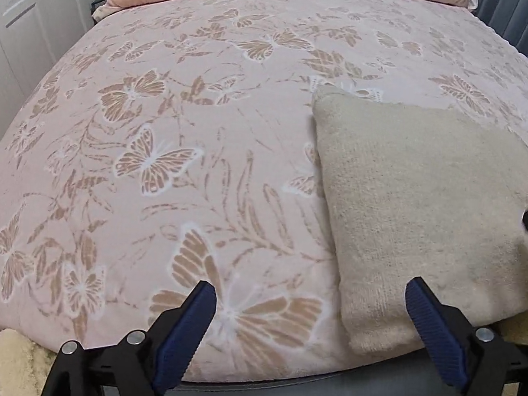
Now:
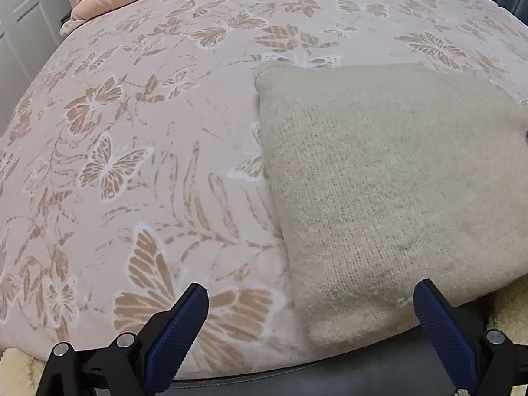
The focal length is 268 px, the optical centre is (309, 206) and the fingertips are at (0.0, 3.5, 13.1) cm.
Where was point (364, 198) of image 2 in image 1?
[414, 237]
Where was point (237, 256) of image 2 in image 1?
[291, 266]
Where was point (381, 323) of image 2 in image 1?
[410, 337]
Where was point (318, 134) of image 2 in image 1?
[378, 170]
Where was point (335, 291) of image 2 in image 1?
[381, 311]
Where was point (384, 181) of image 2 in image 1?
[430, 223]
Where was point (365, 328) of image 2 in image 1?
[398, 341]
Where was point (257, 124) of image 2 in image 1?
[311, 145]
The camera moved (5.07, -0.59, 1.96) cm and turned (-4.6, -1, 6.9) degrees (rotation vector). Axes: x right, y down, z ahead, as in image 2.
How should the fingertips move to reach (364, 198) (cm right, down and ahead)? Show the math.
Same point in image 1: (414, 237)
Lens distortion: too large to triangulate
Depth by eye ≈ 16.0 cm
Right of the camera = (x − centre x) × depth ÷ focal length = (364 − 309) × 16.0 ÷ 268 = 3.3 cm
Down from the camera = (y − centre y) × depth ÷ focal length = (198 − 206) × 16.0 ÷ 268 = -0.5 cm
Offset = (right, down, depth) − fingertips = (3.3, -0.5, 16.0) − (0.0, 3.5, 13.1) = (3.3, -4.0, 2.9) cm
Between the fingers? no
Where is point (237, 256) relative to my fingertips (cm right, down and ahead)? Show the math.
Same point in image 1: (291, 266)
Lens distortion: small
With the camera's turn undone = (291, 266) rotated by (4.6, 1, -6.9) degrees = (302, 245)
Shift in x = 302 − 237 = 65 px
Pixels from centre = 302 − 309 = -7 px
Depth = (focal length × move right − pixels from centre × move ahead) ÷ shift = (268 × 5.07 − (-7) × 1.96) ÷ 65 = (1358.76 − (-13.72)) ÷ 65 = 1372.48 ÷ 65 = 21.1 cm
Right of the camera ≈ -5.9 cm
Down from the camera ≈ 4.1 cm
Offset = (right, down, depth) − fingertips = (-5.9, 4.1, 21.1) − (0.0, 3.5, 13.1) = (-5.9, 0.6, 8.0) cm
Between the fingers? no
